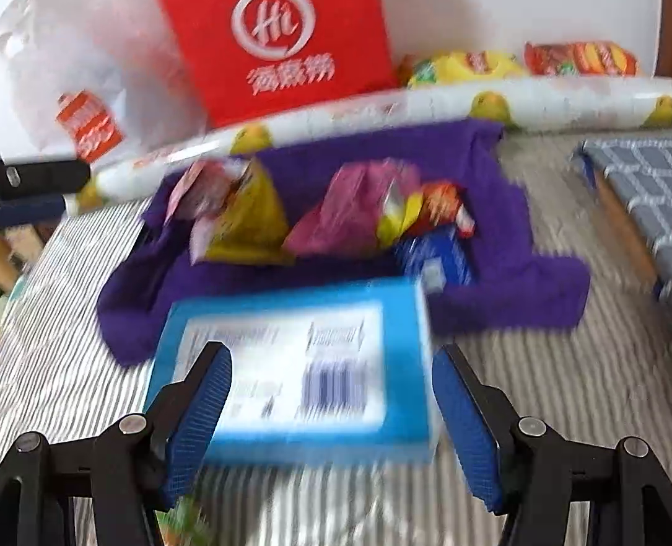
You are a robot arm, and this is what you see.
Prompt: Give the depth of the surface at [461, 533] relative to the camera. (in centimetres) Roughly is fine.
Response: Around 16 centimetres.

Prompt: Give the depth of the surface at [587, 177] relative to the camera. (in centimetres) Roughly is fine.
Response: Around 30 centimetres.

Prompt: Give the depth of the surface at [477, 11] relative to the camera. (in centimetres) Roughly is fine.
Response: Around 39 centimetres.

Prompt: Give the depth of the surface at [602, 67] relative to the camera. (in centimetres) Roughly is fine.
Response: Around 35 centimetres.

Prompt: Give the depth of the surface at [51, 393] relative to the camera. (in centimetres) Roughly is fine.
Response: Around 27 centimetres.

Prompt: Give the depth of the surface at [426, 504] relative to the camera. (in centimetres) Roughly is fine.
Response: Around 18 centimetres.

